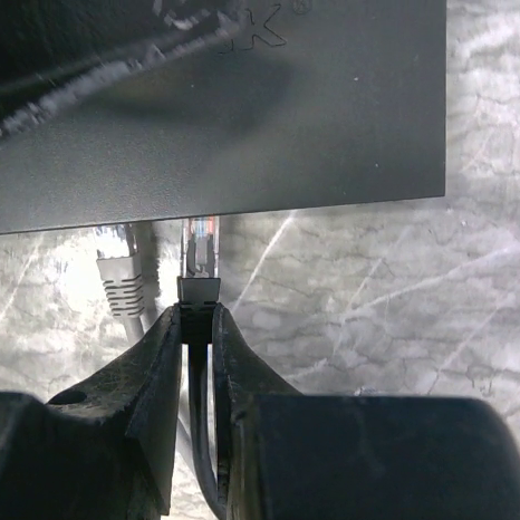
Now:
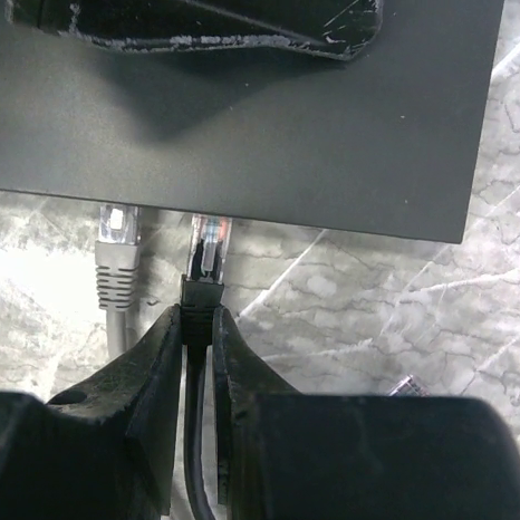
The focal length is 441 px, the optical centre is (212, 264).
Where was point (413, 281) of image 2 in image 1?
[353, 299]
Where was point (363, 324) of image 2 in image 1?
[314, 347]
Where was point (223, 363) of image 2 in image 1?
on the gripper
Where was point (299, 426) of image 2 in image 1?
on the gripper
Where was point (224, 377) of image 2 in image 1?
on the gripper
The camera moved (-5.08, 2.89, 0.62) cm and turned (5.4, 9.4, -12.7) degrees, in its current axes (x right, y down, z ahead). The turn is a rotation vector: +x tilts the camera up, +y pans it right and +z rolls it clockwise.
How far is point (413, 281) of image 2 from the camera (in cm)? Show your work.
In image 1: (353, 299)
Lens distortion: small
Without the rotation = (353, 299) rotated by (-5.4, -9.4, 12.7) degrees = (263, 361)
Shift in x = 263 - 413 = -150 px
Pixels from centre = 263 - 212 = 51 px
Depth = (focal length * move right - pixels from centre * move ahead) / shift = (441 * (-5.08) - 51 * 0.62) / (-150) = (-2240.28 - 31.62) / (-150) = -2271.9 / (-150) = 15.1 cm
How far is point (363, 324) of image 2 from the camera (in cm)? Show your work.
In image 1: (314, 347)
Lens distortion: small
Without the rotation = (314, 347) rotated by (-5.4, -9.4, 12.7) degrees = (217, 401)
Shift in x = 217 - 363 = -146 px
Pixels from centre = 217 - 212 = 5 px
Depth = (focal length * move right - pixels from centre * move ahead) / shift = (441 * (-5.08) - 5 * 0.62) / (-146) = (-2240.28 - 3.1) / (-146) = -2243.38 / (-146) = 15.4 cm
